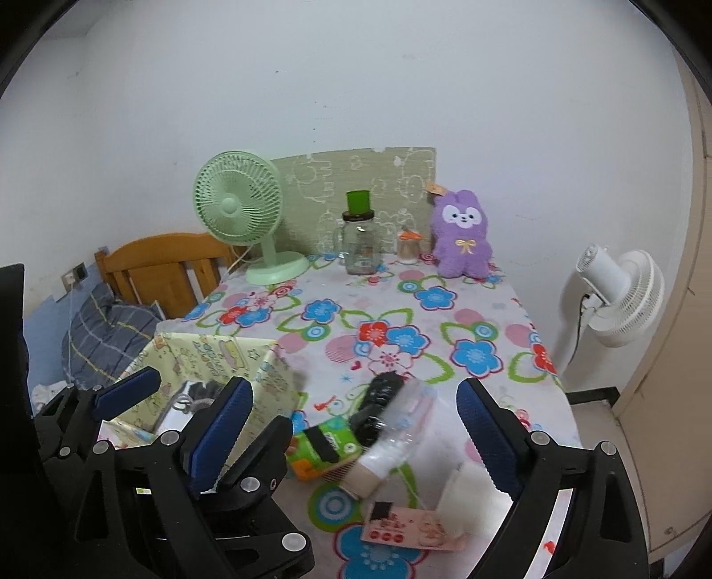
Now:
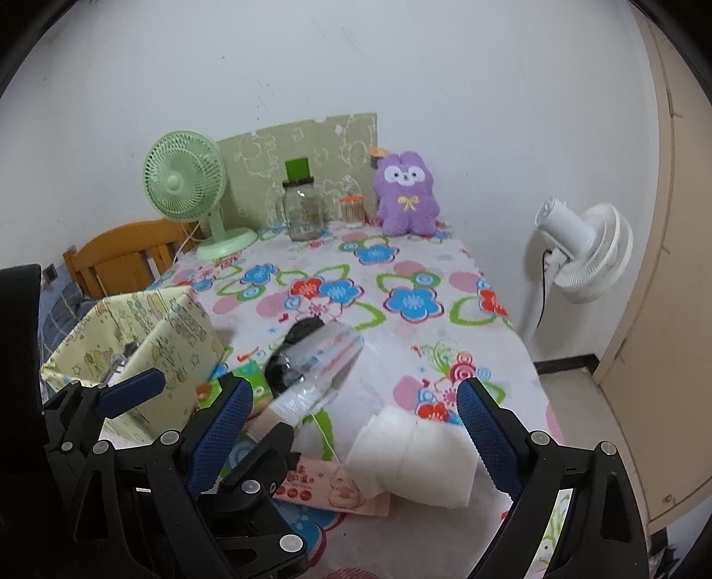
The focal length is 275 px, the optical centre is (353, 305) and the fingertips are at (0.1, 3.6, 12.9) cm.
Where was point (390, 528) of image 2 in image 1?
[464, 558]
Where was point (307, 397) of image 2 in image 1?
[395, 453]
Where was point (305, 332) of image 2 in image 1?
[390, 390]
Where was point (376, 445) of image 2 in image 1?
[461, 495]
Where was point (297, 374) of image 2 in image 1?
[392, 436]
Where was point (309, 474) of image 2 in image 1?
[401, 521]
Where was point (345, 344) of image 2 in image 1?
[426, 404]
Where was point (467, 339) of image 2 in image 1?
[523, 396]
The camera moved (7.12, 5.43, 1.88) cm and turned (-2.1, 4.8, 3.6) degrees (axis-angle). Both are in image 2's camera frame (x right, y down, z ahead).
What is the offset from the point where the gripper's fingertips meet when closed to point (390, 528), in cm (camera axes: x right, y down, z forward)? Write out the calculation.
Match in image 1: (464, 558)
Lens distortion: too large to triangulate
Estimated depth ~ 14.3 cm
Right of the camera ~ 2.6 cm
Down from the camera ~ 15.5 cm
From the fingertips = (right, down, depth) - fingertips = (2.6, 15.5, 14.3) - (0.1, 3.6, 12.9) = (2.5, 11.9, 1.4) cm
Between the fingers? no
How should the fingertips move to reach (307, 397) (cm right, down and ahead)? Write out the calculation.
Match in image 1: (395, 453)
Lens distortion: too large to triangulate
Estimated depth ~ 23.8 cm
Right of the camera ~ -4.2 cm
Down from the camera ~ 8.4 cm
From the fingertips = (right, down, depth) - fingertips = (-4.2, 8.4, 23.8) - (0.1, 3.6, 12.9) = (-4.3, 4.8, 10.9) cm
Between the fingers? no
